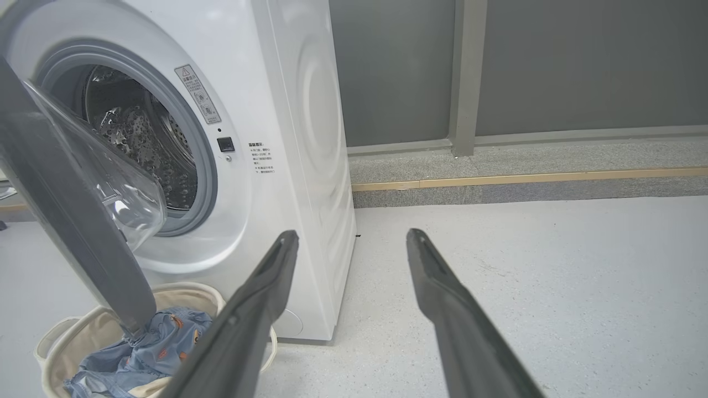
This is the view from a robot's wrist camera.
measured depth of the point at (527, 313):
638 millimetres
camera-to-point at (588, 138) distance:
1201 millimetres
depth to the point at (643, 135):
1159 millimetres
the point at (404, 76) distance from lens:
1143 millimetres
